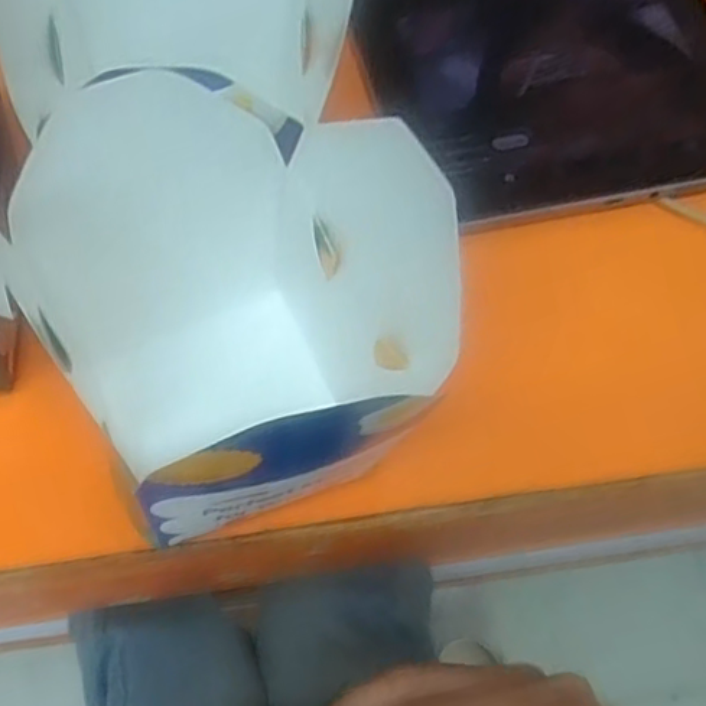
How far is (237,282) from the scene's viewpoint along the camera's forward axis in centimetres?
30.6

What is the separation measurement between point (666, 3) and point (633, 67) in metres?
0.053

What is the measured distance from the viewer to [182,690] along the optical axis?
475mm

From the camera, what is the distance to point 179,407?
0.308 m

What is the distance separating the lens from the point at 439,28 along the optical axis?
430 millimetres

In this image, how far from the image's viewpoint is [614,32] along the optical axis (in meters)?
0.431

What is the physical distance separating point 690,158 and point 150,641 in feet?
1.328

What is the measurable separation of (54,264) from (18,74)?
100mm

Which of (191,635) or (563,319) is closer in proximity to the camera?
(563,319)

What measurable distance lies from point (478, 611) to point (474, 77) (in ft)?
2.623

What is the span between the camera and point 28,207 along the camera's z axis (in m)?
0.258

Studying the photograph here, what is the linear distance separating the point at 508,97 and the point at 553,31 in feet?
0.152

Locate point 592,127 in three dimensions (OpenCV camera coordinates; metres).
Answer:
(0.097, -0.092, 0.397)

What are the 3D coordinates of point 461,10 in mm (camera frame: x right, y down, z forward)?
(45, -159, 438)

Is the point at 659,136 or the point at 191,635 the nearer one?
the point at 659,136

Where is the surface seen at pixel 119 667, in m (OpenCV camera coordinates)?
(-0.165, 0.222, 0.518)

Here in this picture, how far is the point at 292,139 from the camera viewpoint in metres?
0.285

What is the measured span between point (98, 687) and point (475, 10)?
479 millimetres

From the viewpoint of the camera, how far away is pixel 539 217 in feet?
1.252

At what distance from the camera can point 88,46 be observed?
0.353m
